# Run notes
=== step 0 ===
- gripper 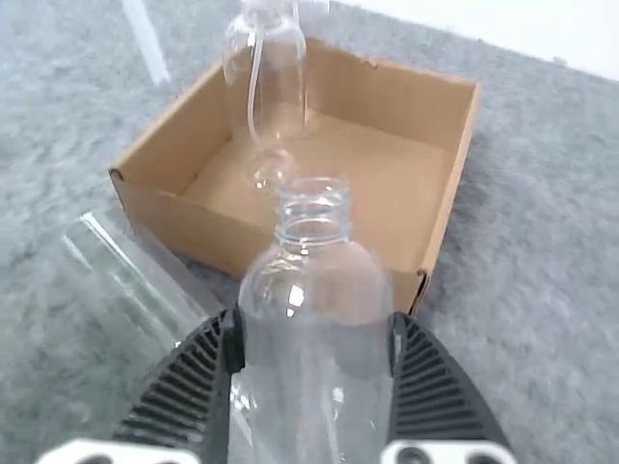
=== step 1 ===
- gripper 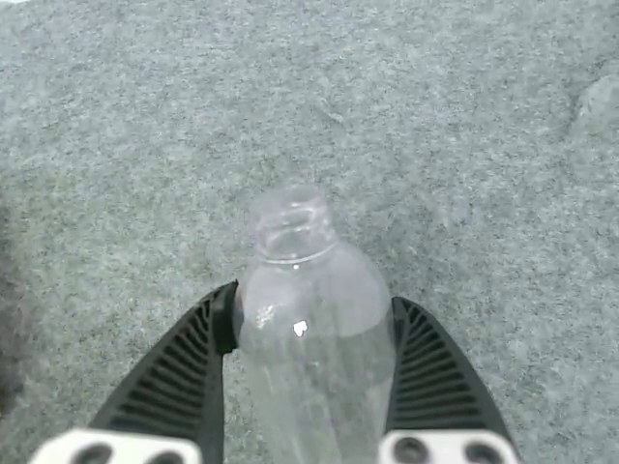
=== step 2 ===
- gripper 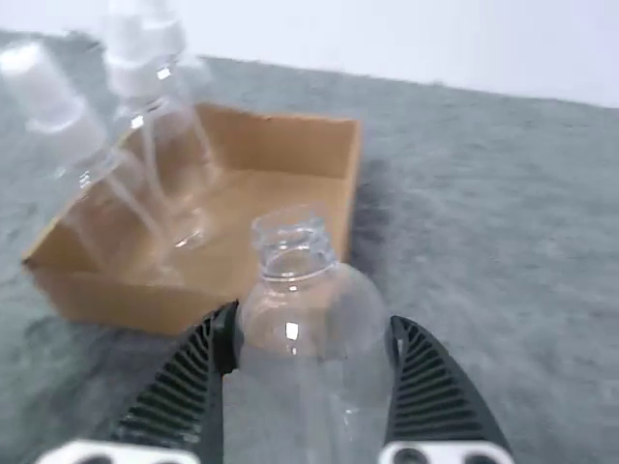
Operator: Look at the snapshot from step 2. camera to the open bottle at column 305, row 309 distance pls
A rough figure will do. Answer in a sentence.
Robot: Measured from the camera, the open bottle at column 305, row 309 is 12 centimetres away.
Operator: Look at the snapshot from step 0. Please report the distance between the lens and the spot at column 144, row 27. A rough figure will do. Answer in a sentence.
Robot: Along the camera's viewing axis, the spot at column 144, row 27 is 42 centimetres out.
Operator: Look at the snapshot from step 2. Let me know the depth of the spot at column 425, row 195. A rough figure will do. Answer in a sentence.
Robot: The spot at column 425, row 195 sits 28 centimetres from the camera.
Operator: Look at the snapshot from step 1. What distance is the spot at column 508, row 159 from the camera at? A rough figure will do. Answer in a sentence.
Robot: The camera is separated from the spot at column 508, row 159 by 25 centimetres.
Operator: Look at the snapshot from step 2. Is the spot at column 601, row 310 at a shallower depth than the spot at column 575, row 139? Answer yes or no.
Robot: Yes.
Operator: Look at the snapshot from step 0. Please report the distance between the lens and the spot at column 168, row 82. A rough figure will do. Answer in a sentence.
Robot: The spot at column 168, row 82 is at a depth of 36 centimetres.
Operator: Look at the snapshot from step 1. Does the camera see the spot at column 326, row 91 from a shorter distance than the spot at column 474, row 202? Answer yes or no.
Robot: No.
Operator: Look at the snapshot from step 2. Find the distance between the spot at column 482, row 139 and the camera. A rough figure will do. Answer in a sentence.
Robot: The spot at column 482, row 139 lies at roughly 31 centimetres from the camera.
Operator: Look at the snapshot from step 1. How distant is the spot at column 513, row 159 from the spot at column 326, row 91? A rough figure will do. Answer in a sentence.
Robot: Going straight from the spot at column 326, row 91 to the spot at column 513, row 159 covers 12 centimetres.
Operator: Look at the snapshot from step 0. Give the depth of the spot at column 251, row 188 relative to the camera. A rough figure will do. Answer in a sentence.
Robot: Measured from the camera, the spot at column 251, row 188 is 28 centimetres away.
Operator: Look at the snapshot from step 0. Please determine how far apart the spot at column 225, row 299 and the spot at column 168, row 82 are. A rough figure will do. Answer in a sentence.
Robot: The direct distance between the spot at column 225, row 299 and the spot at column 168, row 82 works out to 22 centimetres.
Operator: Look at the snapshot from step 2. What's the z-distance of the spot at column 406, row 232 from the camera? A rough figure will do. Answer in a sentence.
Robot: From the lens, the spot at column 406, row 232 is about 26 centimetres away.
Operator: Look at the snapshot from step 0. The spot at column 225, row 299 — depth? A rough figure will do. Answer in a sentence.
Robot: The spot at column 225, row 299 appears at a camera distance of 22 centimetres.
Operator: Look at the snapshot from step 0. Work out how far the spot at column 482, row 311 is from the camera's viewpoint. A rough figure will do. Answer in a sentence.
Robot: The distance between the lens and the spot at column 482, row 311 is 21 centimetres.
